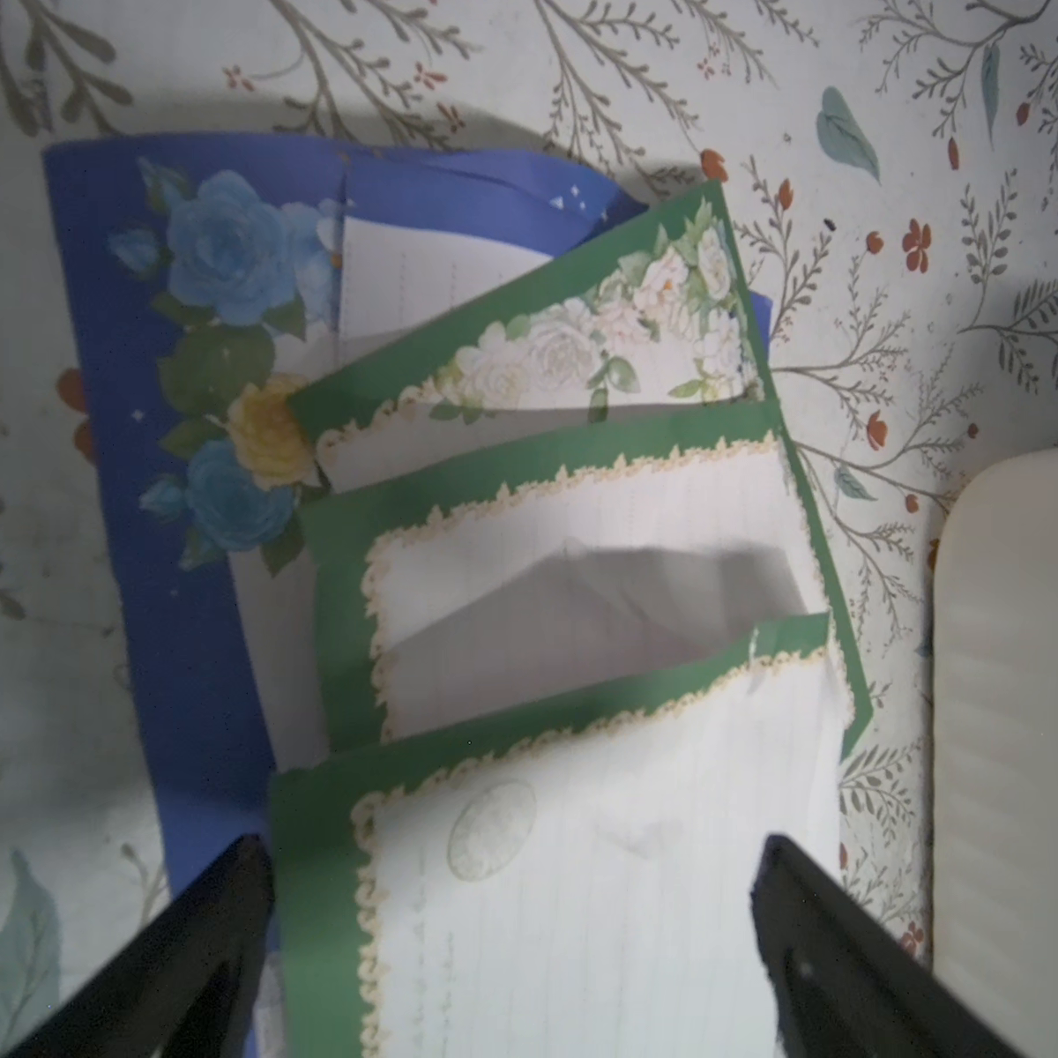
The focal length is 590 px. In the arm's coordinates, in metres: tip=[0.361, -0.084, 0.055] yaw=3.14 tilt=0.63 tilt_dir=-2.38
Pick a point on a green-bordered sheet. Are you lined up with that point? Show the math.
Green-bordered sheet: at (520, 861)
Going straight down, the gripper lands at: (477, 825)
Gap right in the picture: about 0.010 m
Gap up in the picture: about -0.010 m
Picture right, in the arm's axes = (cos(yaw), sin(yaw)) = (cos(3.14), sin(3.14)) = (-1.000, 0.002)
Picture up, in the arm's axes = (-sin(yaw), cos(yaw)) = (-0.002, -1.000)
Move = gap right * picture right + gap up * picture up = 0.010 * (-1.000, 0.002) + (-0.010) * (-0.002, -1.000) = (-0.010, 0.010) m
Goal = tip + move = (0.361, -0.084) + (-0.010, 0.010) = (0.351, -0.074) m
Length of the move = sqrt((-0.010)^2 + 0.010^2) = 0.014 m
Lined up (within 0.02 m)? 0.014 < 0.02, so yes
